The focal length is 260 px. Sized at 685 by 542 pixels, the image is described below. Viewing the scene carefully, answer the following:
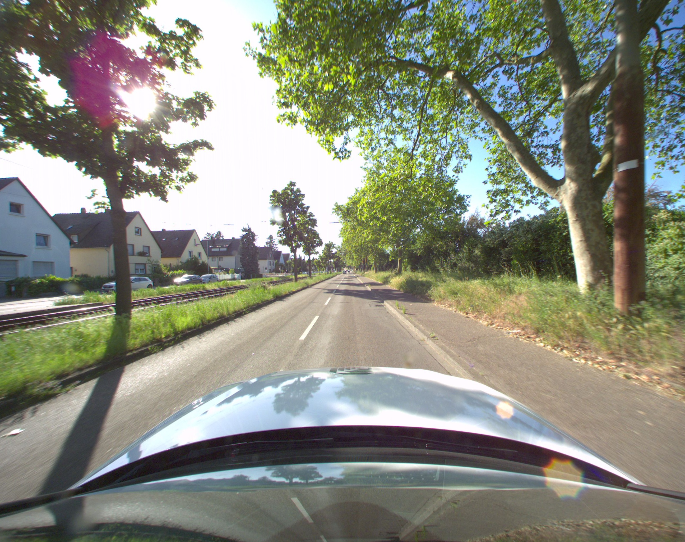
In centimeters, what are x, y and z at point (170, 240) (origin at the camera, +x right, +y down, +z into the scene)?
(-3378, -541, 4887)

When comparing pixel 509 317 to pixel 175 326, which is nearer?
pixel 509 317

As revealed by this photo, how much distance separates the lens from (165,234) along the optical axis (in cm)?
5009

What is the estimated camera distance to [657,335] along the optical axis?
11.2 ft

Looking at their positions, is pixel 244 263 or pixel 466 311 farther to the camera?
pixel 244 263

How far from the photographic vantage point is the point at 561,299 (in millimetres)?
5293

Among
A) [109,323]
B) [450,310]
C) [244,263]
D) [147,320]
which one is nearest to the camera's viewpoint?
[109,323]

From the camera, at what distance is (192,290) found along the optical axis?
21879 millimetres

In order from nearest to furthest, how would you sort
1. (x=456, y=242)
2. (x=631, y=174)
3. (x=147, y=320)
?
(x=631, y=174), (x=147, y=320), (x=456, y=242)

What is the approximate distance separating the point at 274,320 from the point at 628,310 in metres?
7.77

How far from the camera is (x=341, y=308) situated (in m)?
10.2

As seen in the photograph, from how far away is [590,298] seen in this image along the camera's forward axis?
482 centimetres

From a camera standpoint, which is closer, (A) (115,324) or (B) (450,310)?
(A) (115,324)

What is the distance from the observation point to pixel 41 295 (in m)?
20.4

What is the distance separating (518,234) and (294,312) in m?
14.6

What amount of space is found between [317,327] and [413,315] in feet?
9.75

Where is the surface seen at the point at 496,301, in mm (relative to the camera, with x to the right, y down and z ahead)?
(4063, 855, 6987)

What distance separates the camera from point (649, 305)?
12.8ft

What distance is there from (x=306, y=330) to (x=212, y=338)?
2.17 m

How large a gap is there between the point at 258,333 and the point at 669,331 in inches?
282

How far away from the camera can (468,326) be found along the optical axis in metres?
6.13

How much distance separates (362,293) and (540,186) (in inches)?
480

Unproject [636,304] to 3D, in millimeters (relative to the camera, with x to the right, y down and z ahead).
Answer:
(4256, 505, 3771)
